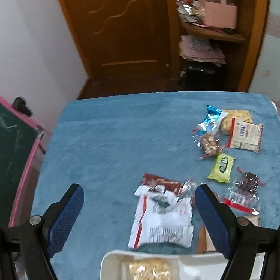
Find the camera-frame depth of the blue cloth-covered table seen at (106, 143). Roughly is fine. 39 centimeters
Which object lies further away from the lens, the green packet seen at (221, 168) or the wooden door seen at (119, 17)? The wooden door
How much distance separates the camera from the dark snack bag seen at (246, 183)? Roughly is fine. 28 centimeters
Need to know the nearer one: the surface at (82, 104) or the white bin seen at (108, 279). The white bin seen at (108, 279)
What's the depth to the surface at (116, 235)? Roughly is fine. 28 centimeters
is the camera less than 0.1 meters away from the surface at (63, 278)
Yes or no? No
